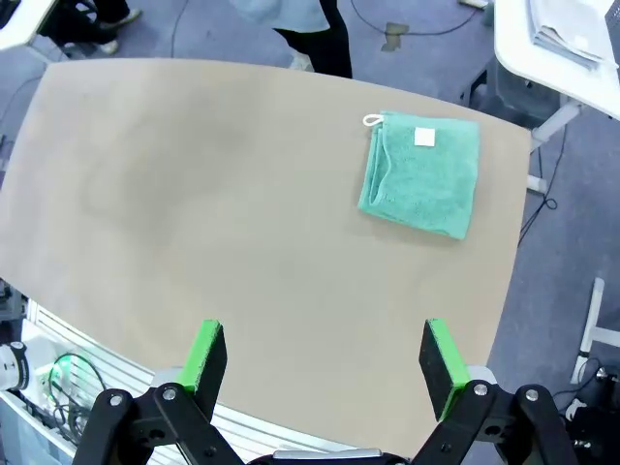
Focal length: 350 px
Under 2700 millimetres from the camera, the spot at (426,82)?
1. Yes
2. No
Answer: 1
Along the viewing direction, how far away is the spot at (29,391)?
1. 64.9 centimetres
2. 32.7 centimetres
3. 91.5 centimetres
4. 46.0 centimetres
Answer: 1
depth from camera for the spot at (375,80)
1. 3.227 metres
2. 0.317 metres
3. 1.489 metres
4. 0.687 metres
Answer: 3
